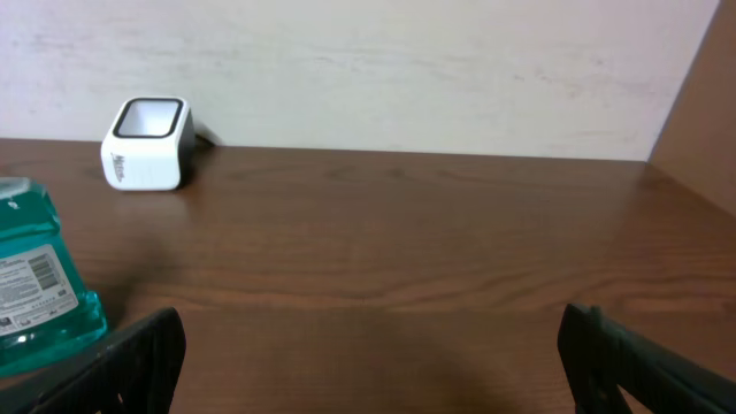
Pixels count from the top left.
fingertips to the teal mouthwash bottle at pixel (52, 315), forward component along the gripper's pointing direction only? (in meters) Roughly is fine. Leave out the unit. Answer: 0.12
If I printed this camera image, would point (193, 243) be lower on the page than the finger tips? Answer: no
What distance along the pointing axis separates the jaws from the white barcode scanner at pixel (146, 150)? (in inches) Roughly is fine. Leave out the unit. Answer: 14
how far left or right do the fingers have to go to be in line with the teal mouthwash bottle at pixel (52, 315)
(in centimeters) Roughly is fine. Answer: left: 21
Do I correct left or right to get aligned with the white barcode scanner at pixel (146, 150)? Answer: left
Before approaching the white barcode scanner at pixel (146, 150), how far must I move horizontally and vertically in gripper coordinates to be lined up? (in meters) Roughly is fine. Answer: left: 0.26 and down: 0.05
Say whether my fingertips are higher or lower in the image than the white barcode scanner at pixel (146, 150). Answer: lower
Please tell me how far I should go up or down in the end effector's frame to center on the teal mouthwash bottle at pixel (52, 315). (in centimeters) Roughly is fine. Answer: down: 10
